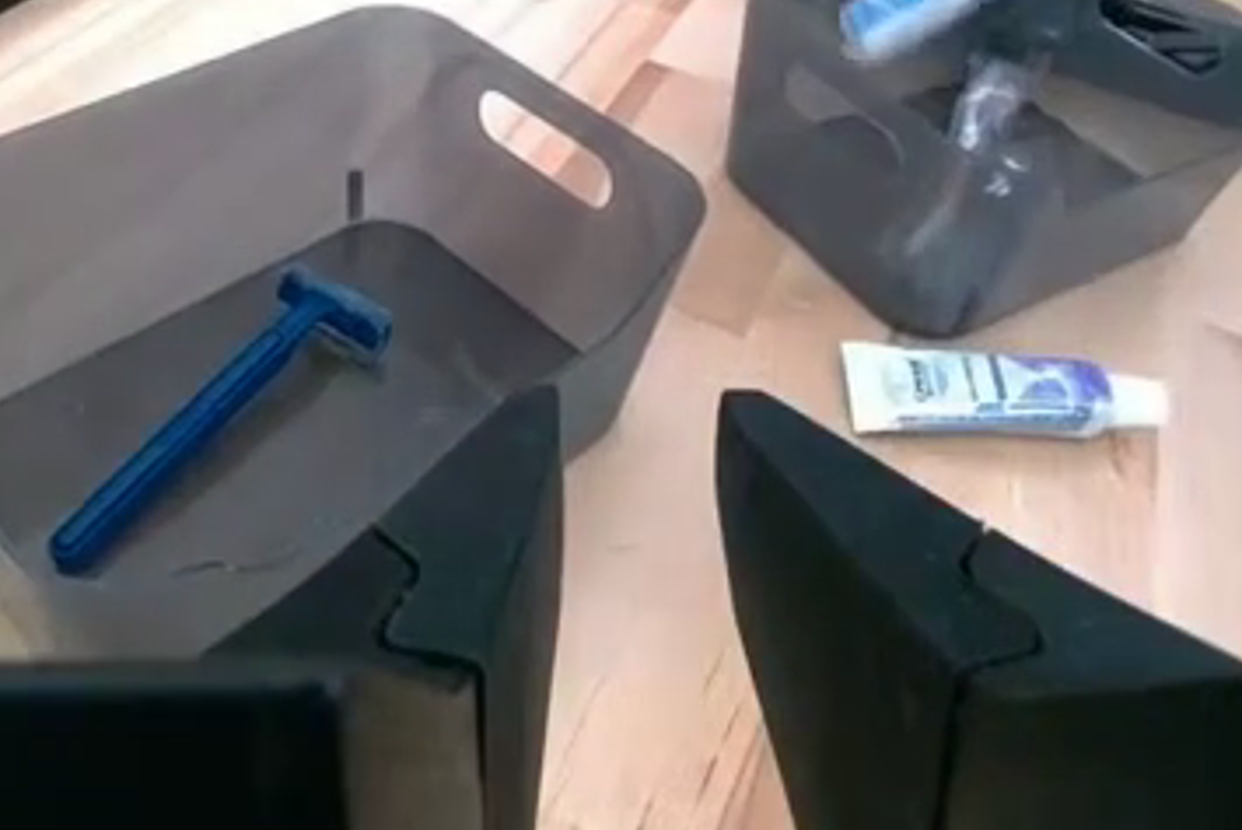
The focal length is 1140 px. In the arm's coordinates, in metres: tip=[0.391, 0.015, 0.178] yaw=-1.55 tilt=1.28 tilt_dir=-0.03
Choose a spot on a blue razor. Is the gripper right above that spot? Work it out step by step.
Blue razor: pixel (215, 415)
Where the gripper would land: below the picture
Offset right in the picture ≈ -0.076 m
Offset up in the picture ≈ 0.147 m
Picture right, in the arm's axes = (cos(yaw), sin(yaw)) = (cos(-1.55), sin(-1.55)) = (0.021, -1.000)
Picture up, in the arm's axes = (-sin(yaw), cos(yaw)) = (1.000, 0.021)
Move = offset right × picture right + offset up × picture up = -0.076 × (0.021, -1.000) + 0.147 × (1.000, 0.021) = (0.145, 0.079) m
Target = tip + move = (0.391, 0.015) + (0.145, 0.079) = (0.536, 0.094) m
Length of the move = √(0.145² + 0.079²) = 0.165 m
Lined up (within 0.02 m)? 0.165 ≥ 0.02, so no
